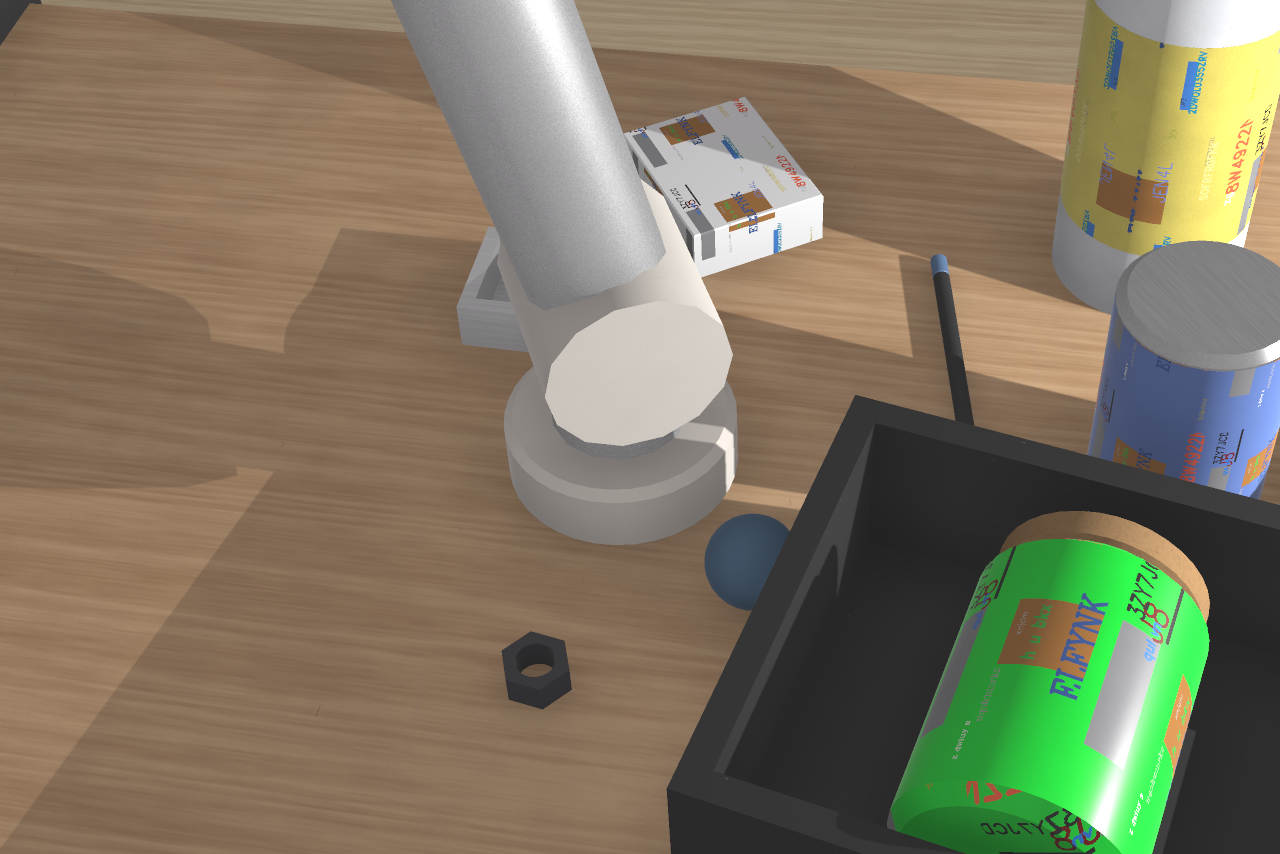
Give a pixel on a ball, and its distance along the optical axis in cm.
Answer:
[743,557], 79.1 cm

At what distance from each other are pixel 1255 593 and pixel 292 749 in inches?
15.03

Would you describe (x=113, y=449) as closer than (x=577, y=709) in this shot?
No

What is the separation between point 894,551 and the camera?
83.2 cm

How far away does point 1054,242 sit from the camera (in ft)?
3.115

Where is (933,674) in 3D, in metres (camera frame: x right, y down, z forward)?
(0.117, 0.099, 0.787)

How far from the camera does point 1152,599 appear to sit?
0.704 meters

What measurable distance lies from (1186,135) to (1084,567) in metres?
0.233

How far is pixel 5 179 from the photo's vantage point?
1.038 meters

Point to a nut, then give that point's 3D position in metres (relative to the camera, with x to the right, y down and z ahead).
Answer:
[532, 655], at (-0.044, 0.093, 0.799)

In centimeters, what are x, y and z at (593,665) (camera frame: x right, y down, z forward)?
(-1.9, 9.7, 80.2)

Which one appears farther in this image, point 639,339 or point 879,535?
point 879,535

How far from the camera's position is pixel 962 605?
810 millimetres

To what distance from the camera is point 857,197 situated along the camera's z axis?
0.996 meters

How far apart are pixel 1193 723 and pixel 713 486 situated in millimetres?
218

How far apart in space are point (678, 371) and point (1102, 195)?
0.763ft

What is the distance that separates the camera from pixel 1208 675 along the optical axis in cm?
78.1

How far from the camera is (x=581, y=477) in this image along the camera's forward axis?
2.710ft

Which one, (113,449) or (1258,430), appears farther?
(113,449)
